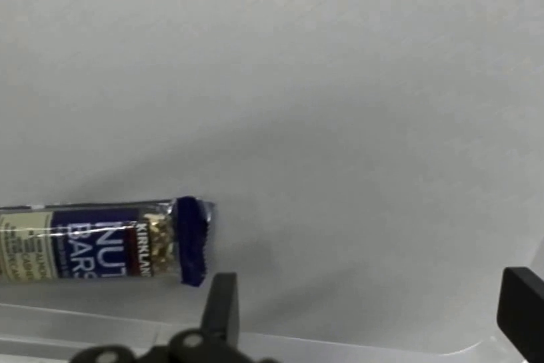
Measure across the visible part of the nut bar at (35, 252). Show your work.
Physical size ≈ 3.6 cm
Endpoints: (33, 206), (37, 281)
Size in pixels = √((37 − 33)² + (281 − 206)²) = 75 px
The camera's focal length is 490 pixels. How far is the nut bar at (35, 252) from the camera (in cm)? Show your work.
Depth = focal length × physical size / size in pixels = 490 × 3.6 / 75 = 23.5 cm
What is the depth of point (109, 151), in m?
0.233
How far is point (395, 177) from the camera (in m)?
0.258
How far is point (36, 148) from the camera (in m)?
0.228
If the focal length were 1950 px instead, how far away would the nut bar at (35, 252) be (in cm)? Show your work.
Depth = focal length × physical size / size in pixels = 1950 × 3.6 / 75 = 93.6 cm
